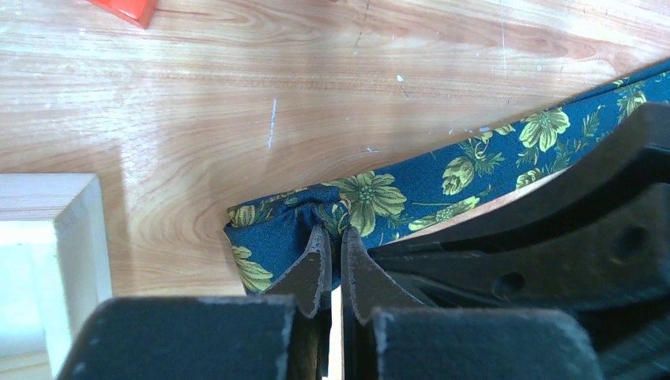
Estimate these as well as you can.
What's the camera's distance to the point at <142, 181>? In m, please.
0.144
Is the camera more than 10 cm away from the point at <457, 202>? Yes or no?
Yes
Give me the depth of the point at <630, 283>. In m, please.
0.062
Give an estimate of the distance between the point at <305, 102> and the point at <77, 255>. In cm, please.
10.7
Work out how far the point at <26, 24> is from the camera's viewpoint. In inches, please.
4.6
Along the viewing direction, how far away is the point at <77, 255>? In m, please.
0.106
